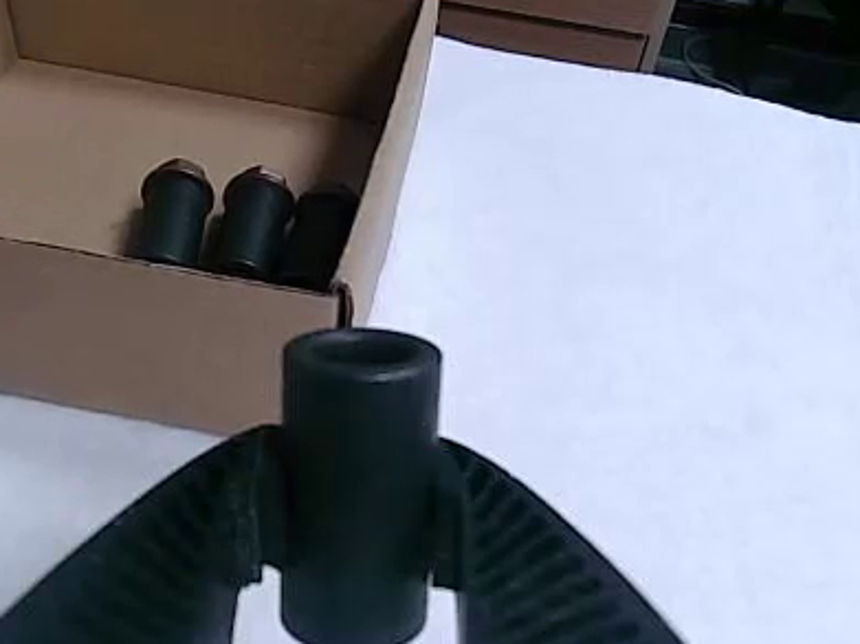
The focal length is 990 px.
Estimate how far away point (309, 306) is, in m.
0.218
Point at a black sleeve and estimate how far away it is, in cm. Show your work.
Pixel: (359, 414)
Endpoints: (286, 487), (440, 496)
Apparent span = sqrt((440 - 286)**2 + (496 - 487)**2) = 154 px
Physical span ~ 2.0 cm
Depth = focal length * physical span / apparent span = 990 * 2.0 / 154 = 12.9 cm
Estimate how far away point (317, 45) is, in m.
0.343
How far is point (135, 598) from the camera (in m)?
0.099
